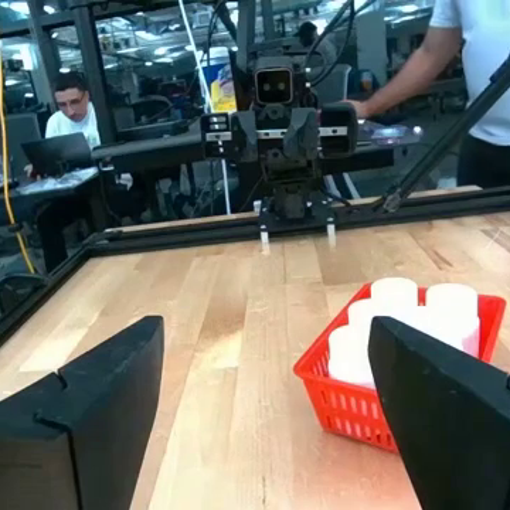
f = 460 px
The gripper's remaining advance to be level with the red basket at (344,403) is 16 cm.
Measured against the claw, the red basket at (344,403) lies right.
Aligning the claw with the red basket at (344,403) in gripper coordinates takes 7 cm right and 14 cm down.
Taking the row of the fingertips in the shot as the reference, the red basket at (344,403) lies below it.
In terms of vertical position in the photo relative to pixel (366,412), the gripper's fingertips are further up.
